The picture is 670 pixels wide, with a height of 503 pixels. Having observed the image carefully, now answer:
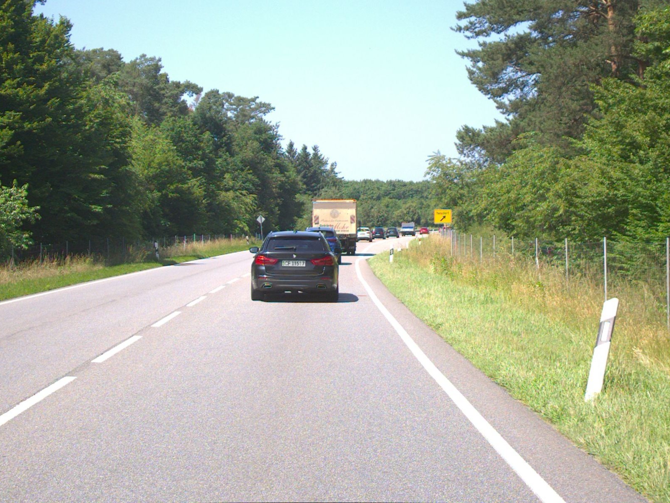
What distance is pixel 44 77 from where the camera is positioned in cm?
5596

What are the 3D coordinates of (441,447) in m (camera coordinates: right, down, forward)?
(0.74, 1.36, 10.08)

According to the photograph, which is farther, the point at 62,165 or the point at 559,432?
the point at 62,165

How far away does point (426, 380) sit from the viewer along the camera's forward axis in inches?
572

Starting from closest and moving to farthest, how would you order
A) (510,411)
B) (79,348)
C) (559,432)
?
(559,432) → (510,411) → (79,348)

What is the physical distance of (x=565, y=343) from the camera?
1809 centimetres

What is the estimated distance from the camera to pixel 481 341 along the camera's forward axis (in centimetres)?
1839

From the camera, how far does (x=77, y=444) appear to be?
9994 mm

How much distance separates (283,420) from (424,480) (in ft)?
8.87

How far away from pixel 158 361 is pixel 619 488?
337 inches

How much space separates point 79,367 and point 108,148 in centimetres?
5276

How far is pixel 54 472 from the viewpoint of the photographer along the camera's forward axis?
882 centimetres

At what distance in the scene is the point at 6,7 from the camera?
56478 millimetres

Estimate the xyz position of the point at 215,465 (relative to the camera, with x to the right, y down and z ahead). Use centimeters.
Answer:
(-77, 137, 922)

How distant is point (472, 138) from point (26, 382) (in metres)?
47.5

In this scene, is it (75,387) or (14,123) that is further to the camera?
(14,123)

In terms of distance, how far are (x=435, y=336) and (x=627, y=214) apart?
2314cm

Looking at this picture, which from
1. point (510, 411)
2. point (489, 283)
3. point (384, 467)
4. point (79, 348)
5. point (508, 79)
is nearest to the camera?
point (384, 467)

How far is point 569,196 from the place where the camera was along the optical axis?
45948 millimetres

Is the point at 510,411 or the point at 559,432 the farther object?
the point at 510,411

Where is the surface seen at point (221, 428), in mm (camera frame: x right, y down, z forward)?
(-879, 1356, 11064)

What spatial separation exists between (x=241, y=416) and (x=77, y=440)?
1.79 meters

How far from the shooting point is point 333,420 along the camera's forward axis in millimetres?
11435
